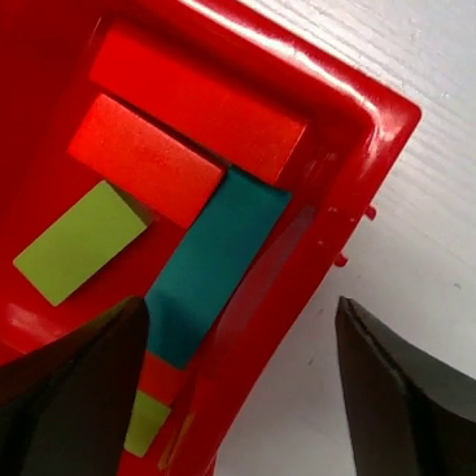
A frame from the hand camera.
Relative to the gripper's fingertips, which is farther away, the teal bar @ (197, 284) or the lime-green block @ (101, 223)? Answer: The lime-green block
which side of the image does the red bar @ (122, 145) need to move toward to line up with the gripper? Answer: Right
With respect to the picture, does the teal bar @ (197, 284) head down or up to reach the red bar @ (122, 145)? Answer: Up
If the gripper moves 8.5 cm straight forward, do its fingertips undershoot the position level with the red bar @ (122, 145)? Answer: No
